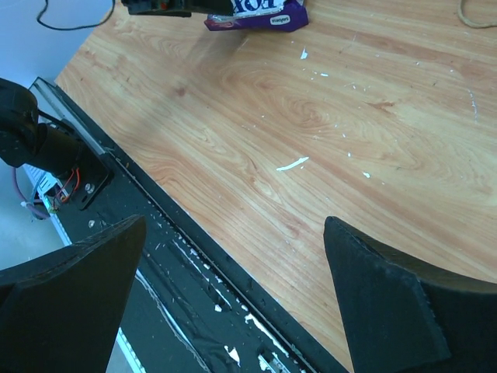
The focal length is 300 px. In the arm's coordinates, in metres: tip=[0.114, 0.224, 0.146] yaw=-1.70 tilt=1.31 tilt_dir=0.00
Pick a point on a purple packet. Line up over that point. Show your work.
Purple packet: at (289, 17)
Where the gripper would land: (306, 264)
Offset right in the image ≈ 0.008 m, ignoring height (the point only appears left of the landing spot because of the viewpoint)
Offset up in the image ≈ 0.276 m
Image right, in the arm's axes = (cos(yaw), sin(yaw)) = (cos(-1.70), sin(-1.70)) = (-0.129, -0.992)
Image up, in the arm's axes = (-sin(yaw), cos(yaw)) = (0.992, -0.129)
Move = offset right · image right + offset up · image up = 0.008 · (-0.129, -0.992) + 0.276 · (0.992, -0.129) = (0.273, -0.044) m
New position = tip + move = (0.114, 0.224) + (0.273, -0.044) = (0.387, 0.180) m
Length of the move = √(0.273² + (-0.044)²) = 0.277 m
Lined up before moving (within 0.02 m)? 0.277 ≥ 0.02, so no
